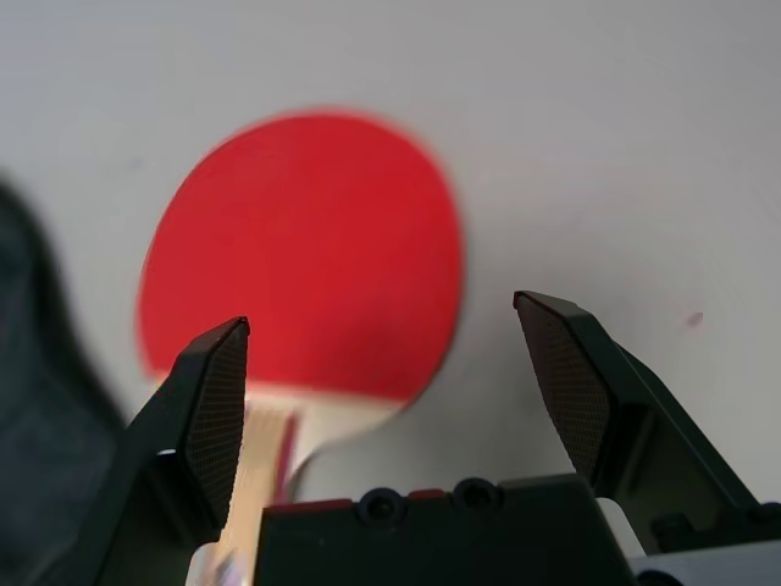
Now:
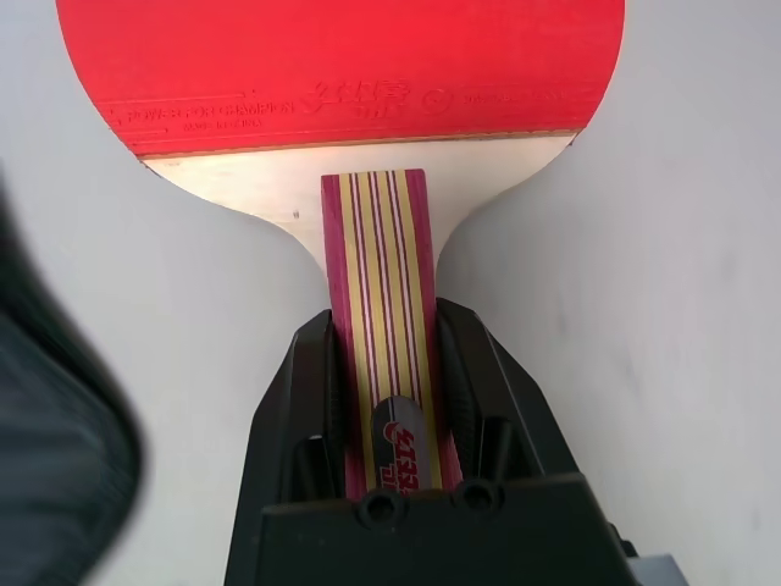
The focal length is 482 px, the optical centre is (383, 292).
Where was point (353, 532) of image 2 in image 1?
on the gripper
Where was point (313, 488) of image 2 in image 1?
on the gripper
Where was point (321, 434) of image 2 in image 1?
on the gripper
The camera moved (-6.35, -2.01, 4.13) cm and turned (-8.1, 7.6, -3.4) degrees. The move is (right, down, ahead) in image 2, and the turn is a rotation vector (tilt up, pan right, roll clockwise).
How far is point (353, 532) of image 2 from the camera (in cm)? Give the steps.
Same point in image 1: it moves with the camera, so can't triangulate
Depth ≈ 6.2 cm
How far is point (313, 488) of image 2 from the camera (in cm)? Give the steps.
Same point in image 1: it moves with the camera, so can't triangulate
Depth ≈ 8.3 cm
